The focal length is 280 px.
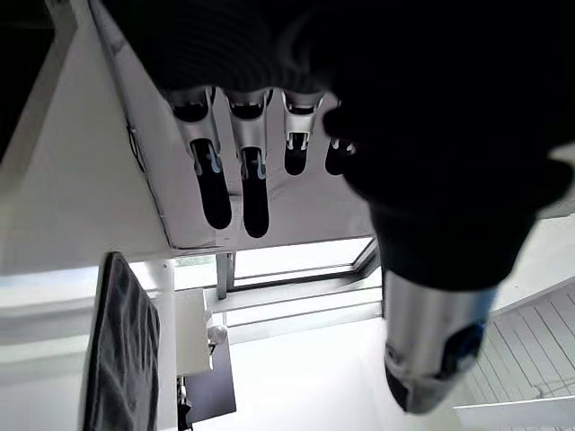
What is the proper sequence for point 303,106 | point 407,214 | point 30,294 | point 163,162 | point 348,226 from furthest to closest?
point 348,226, point 163,162, point 30,294, point 303,106, point 407,214

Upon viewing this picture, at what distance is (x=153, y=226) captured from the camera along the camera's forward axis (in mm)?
651

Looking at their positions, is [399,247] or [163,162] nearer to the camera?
[399,247]

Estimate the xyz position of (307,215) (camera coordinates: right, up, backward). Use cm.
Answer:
(4.1, 4.9, -85.1)

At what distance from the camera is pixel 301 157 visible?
0.18 metres

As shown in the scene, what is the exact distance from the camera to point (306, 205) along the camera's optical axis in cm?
81.3

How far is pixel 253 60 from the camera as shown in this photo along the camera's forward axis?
0.248 feet

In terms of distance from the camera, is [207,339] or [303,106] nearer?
[303,106]

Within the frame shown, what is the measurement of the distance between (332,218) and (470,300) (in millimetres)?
835

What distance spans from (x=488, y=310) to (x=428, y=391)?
0.03 m

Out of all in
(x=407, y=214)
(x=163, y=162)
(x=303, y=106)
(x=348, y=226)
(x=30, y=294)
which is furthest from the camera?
(x=348, y=226)

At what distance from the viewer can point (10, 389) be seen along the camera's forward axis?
187 millimetres

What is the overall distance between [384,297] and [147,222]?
63.1 cm

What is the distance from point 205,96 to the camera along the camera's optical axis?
0.364ft

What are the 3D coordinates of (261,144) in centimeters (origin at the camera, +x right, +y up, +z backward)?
(-1.7, 4.6, -14.8)

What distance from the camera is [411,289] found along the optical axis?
0.07 metres

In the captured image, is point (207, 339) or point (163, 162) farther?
point (207, 339)

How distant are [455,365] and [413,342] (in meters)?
0.01

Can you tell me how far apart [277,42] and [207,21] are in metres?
0.02

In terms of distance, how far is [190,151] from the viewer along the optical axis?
0.458 feet

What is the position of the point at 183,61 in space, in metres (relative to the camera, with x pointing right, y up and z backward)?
(-0.031, 0.047, -0.078)

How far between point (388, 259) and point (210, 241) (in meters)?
0.80

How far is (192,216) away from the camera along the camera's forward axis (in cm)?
73.6
